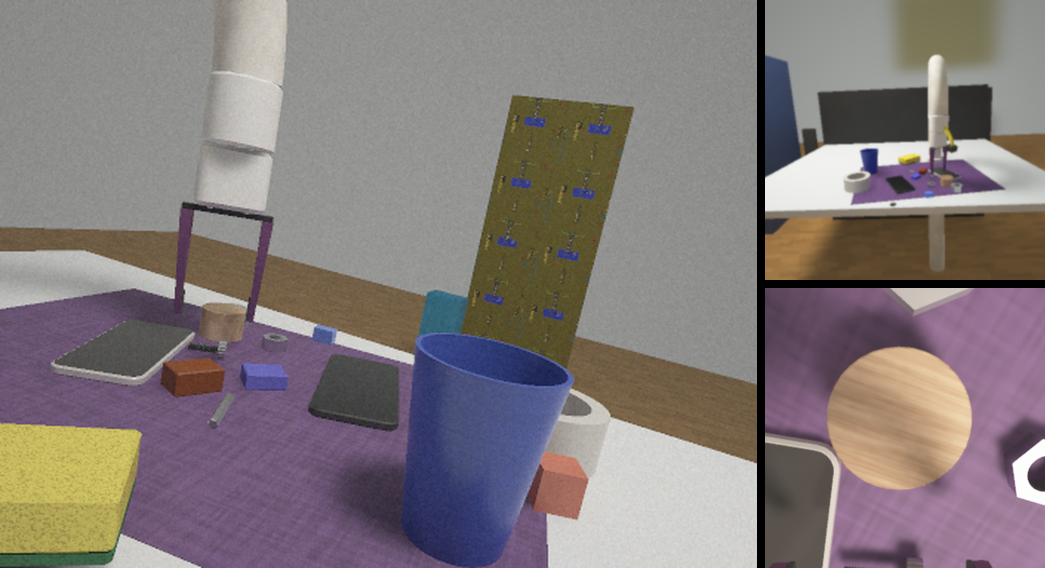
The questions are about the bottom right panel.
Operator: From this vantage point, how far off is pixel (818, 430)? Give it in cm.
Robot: About 14.4 centimetres from the camera.
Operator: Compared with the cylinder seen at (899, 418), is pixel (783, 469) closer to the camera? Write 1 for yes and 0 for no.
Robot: 0
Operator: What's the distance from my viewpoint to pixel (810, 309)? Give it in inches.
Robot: The depth is 5.2 inches.
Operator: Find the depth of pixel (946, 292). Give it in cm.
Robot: Approximately 11.3 centimetres.
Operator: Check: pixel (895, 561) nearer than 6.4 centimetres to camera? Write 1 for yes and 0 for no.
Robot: 0
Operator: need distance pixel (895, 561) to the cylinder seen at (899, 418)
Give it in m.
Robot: I get 0.085 metres.
